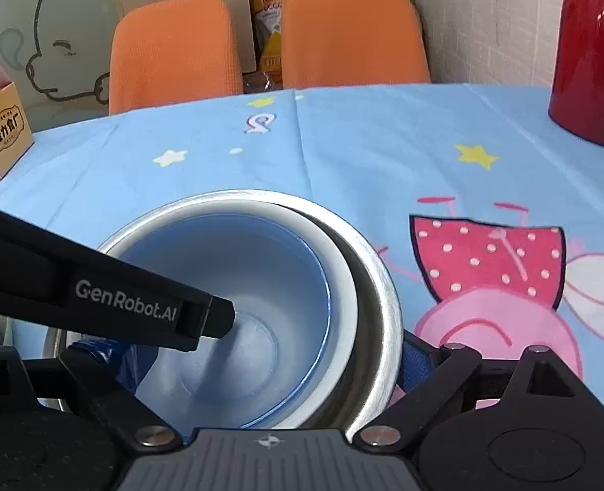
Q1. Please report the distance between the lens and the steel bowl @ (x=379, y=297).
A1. 12.2 centimetres.

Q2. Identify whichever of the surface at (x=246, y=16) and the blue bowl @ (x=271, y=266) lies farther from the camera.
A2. The surface at (x=246, y=16).

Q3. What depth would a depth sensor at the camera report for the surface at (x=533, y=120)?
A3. 41.0 centimetres.

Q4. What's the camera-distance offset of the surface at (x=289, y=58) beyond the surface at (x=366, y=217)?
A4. 56.9 centimetres.

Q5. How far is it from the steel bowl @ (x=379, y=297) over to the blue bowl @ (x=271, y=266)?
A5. 5.1 centimetres.

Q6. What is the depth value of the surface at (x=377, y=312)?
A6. 11.9 centimetres.

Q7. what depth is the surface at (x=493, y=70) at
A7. 75.8 centimetres.

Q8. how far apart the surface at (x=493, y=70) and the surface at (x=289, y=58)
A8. 49.4 centimetres.

